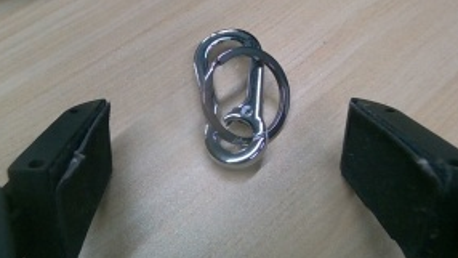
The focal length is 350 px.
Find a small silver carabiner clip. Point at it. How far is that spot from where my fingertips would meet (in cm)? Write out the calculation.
Where the fingertips would meet: at (223, 122), depth ≈ 11.4 cm
Small silver carabiner clip: at (237, 159), depth ≈ 10.5 cm
Forward = object depth − fingertip depth = 10.5 − 11.4 = -0.9 cm
Right of the fingertips ≈ 0.4 cm
Down from the fingertips ≈ 1.1 cm
Total distance = √(forward² + right² + down²) = √((-0.9)² + 0.4² + 1.1²) = 1.5 cm
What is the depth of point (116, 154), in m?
0.110
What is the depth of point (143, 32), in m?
0.133
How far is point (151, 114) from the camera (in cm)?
11.7
